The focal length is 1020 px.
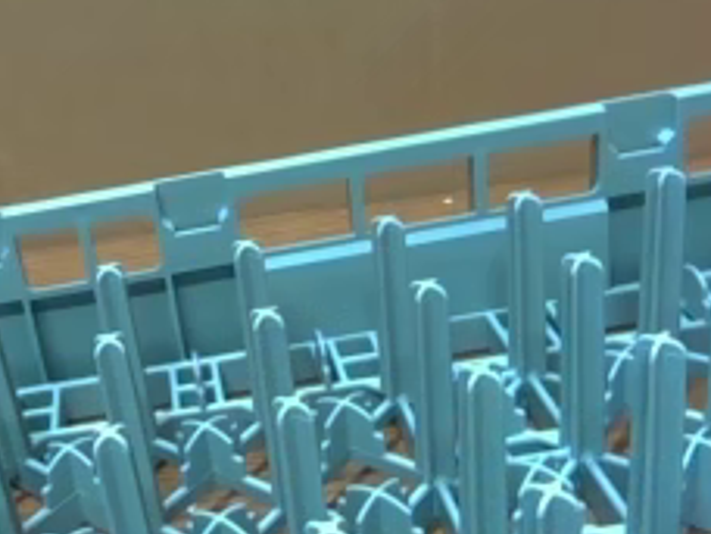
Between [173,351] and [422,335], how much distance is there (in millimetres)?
148

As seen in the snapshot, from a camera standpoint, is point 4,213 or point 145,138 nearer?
point 4,213

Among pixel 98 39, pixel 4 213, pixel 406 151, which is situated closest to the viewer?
pixel 4 213

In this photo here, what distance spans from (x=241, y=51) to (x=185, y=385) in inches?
9.29

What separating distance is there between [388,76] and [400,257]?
0.746ft

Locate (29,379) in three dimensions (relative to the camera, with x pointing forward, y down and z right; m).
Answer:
(0.442, 0.051, -0.147)

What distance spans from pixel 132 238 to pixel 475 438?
19.0cm

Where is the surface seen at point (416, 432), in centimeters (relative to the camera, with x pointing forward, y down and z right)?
(40.5, 6.4, 2.1)

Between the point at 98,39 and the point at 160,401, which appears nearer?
the point at 160,401

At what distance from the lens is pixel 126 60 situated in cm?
58.4

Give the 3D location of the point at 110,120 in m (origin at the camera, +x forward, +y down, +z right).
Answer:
(0.598, -0.089, -0.148)

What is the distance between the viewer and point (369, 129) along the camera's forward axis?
2.045ft

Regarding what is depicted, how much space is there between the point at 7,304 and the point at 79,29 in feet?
0.700

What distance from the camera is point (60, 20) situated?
56.8cm

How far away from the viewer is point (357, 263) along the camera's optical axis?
44.7cm

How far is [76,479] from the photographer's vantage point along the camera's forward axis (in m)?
0.376

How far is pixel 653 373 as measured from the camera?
0.305 m

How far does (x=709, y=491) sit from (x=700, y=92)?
0.181m

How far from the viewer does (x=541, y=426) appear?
42.0 cm

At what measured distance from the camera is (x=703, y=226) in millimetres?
481

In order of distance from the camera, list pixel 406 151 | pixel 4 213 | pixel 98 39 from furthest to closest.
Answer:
pixel 98 39, pixel 406 151, pixel 4 213

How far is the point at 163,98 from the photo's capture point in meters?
0.597

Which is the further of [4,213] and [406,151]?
[406,151]
